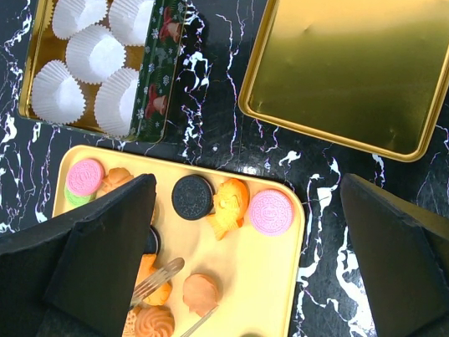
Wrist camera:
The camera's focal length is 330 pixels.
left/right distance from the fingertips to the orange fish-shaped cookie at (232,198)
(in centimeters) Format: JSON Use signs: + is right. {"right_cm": -1.6}
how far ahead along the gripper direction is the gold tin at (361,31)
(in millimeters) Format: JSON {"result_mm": 188}
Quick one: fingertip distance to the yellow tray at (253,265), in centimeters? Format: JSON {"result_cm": 20.0}
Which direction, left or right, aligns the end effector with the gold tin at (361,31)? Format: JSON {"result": "right"}
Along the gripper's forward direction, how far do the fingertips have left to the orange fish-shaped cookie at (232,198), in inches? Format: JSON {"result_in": 3.1}
